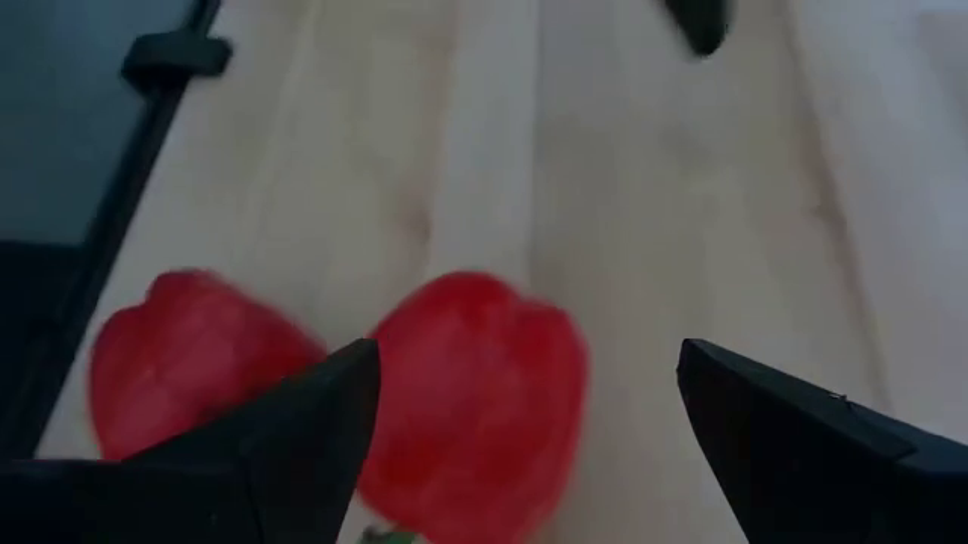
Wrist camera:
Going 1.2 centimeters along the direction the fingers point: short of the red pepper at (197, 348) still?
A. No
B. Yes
B.
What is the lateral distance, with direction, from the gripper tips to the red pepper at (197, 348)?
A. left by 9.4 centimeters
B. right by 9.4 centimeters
A.
